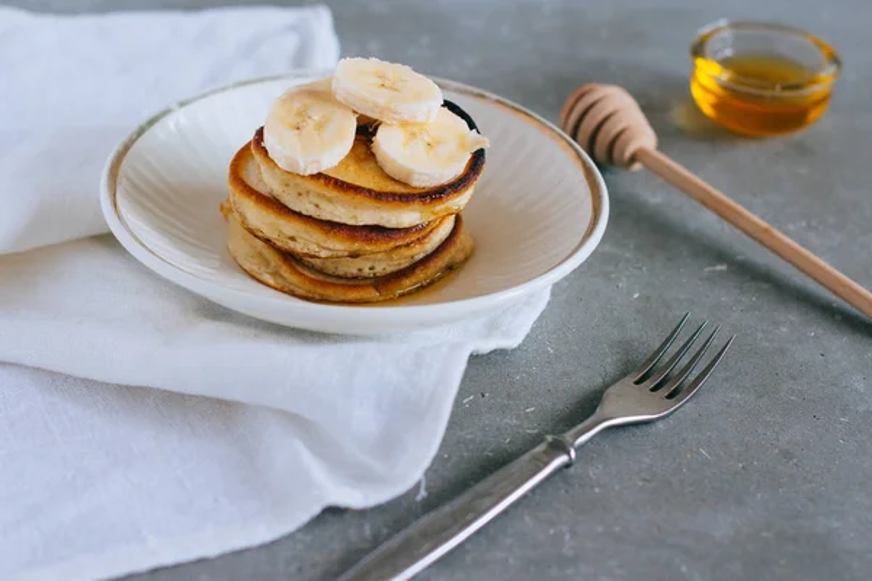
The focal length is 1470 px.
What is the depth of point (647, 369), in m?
0.52
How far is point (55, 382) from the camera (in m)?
0.50
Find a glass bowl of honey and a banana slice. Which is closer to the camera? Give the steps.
Glass bowl of honey: pixel (762, 76), depth ≈ 71.6 cm
Banana slice: pixel (426, 150), depth ≈ 51.3 cm
Comparison: 51.3 < 71.6
Closer: banana slice
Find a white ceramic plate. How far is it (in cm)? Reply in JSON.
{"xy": [502, 212], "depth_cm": 58.3}
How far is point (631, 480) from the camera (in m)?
0.48
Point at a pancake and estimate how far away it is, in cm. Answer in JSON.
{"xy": [337, 286], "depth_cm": 51.9}
